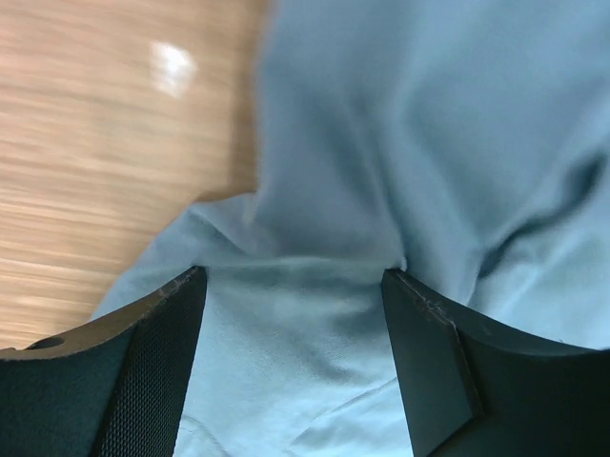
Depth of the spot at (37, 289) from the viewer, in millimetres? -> The spot at (37, 289) is at a depth of 157 mm.
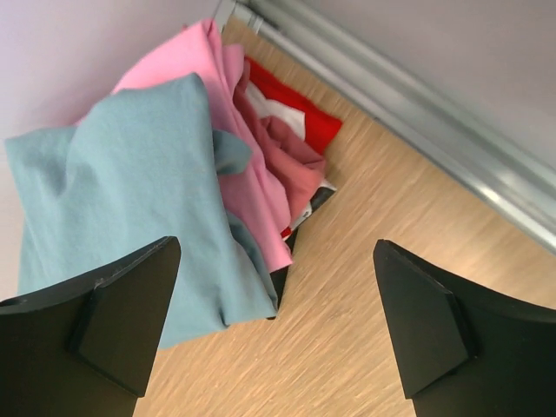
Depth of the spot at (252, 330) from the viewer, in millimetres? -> The spot at (252, 330) is at a depth of 448 mm.
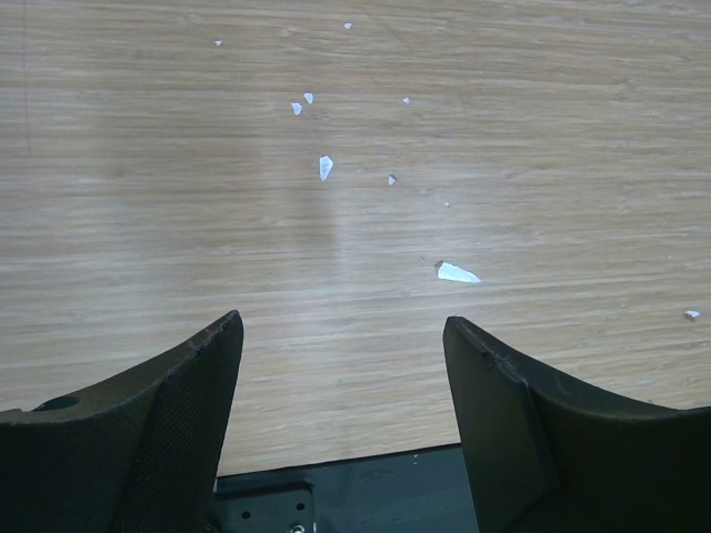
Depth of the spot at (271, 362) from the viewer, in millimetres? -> The spot at (271, 362) is at a depth of 311 mm.
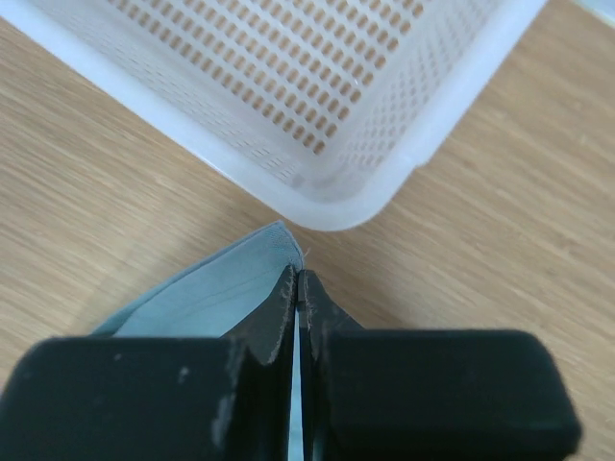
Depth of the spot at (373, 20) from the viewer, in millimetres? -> The spot at (373, 20) is at a depth of 280 mm.
